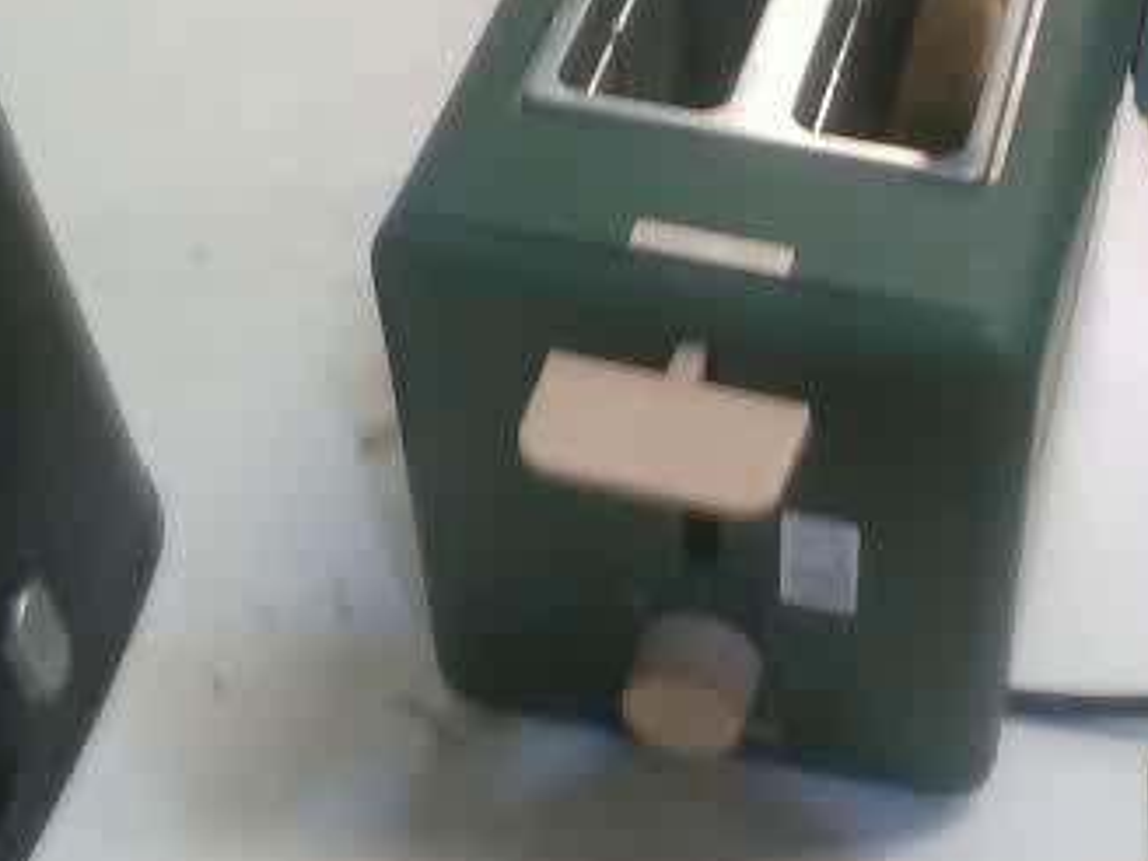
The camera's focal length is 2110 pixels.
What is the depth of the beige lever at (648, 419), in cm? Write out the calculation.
Actual size ≈ 5.0 cm
Endpoints: (532, 391), (797, 457)
Size in pixels = √((797 − 532)² + (457 − 391)²) = 273 px
Distance = focal length × actual size ÷ size in pixels = 2110 × 5.0 ÷ 273 = 38.6 cm
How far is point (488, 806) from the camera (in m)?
0.500
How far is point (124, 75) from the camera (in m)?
0.665
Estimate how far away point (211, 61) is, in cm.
67.2
